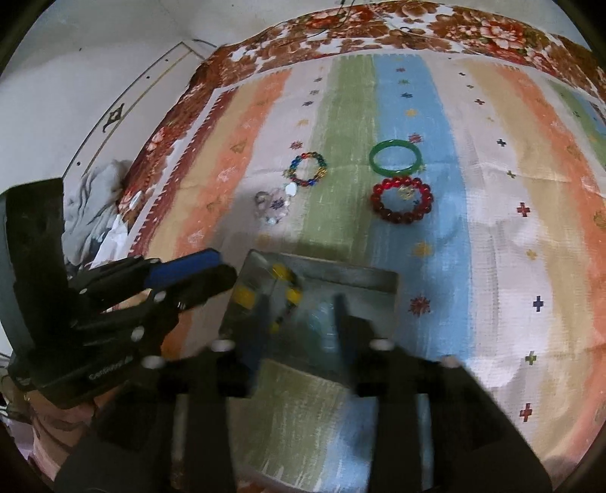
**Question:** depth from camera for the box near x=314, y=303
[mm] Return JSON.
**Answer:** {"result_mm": 236}

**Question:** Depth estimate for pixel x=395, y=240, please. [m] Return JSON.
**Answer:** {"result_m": 0.245}

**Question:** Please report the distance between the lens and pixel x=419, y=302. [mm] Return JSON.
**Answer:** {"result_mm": 208}

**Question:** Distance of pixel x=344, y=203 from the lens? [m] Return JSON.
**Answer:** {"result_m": 0.288}

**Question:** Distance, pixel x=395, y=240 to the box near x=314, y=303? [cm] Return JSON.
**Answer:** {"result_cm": 11.2}

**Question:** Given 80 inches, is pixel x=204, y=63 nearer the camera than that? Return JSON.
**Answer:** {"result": true}

